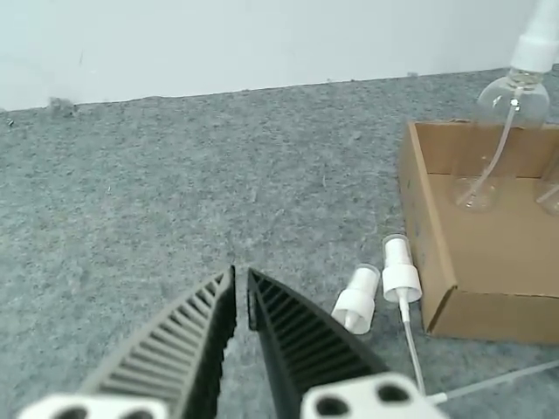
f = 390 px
the point at <514, 72> camera distance (cm): 24.5
point-to-point distance the point at <24, 353>–the point at <514, 72> (cm): 34.9
how much farther the point at <138, 99> is than the point at <286, 242> (cm): 16.7
